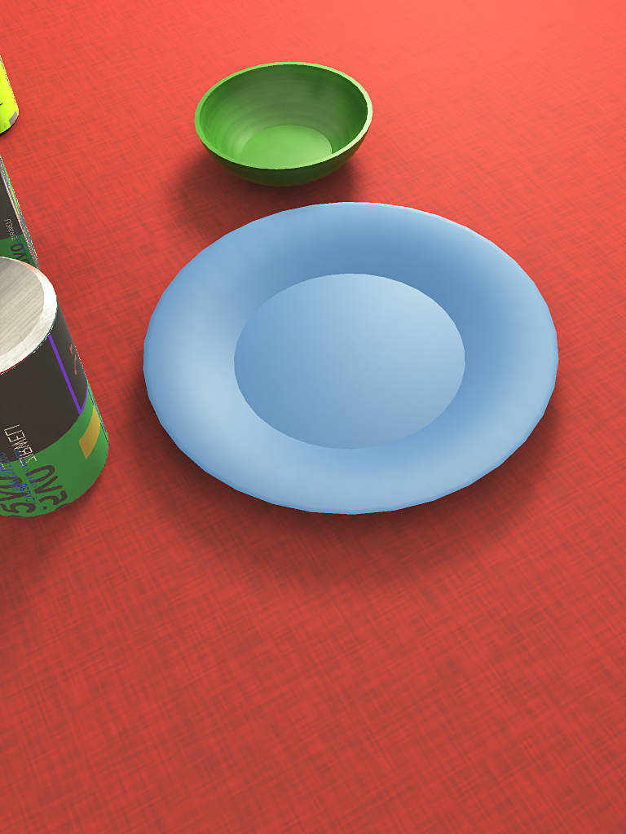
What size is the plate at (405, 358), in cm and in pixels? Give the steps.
Physical size ≈ 21.5 cm
Edges: (143, 358), (557, 358)
Apparent size = 557 - 143 = 414 px
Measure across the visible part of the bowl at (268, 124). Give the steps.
Physical size ≈ 10.9 cm
Edges: (195, 124), (369, 124)
Apparent size = 369 - 195 = 174 px
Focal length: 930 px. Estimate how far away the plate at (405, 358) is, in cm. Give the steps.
Distance = focal length × physical size / apparent size = 930 × 21.5 / 414 = 48.3 cm
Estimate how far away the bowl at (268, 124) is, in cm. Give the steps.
Distance = focal length × physical size / apparent size = 930 × 10.9 / 174 = 58.3 cm
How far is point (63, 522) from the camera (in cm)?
45.5
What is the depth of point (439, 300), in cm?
52.7
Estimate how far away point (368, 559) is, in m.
0.435
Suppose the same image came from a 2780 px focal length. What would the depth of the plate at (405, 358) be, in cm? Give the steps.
Distance = focal length × physical size / apparent size = 2780 × 21.5 / 414 = 144.4 cm
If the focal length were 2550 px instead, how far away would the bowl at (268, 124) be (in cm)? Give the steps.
Distance = focal length × physical size / apparent size = 2550 × 10.9 / 174 = 159.7 cm
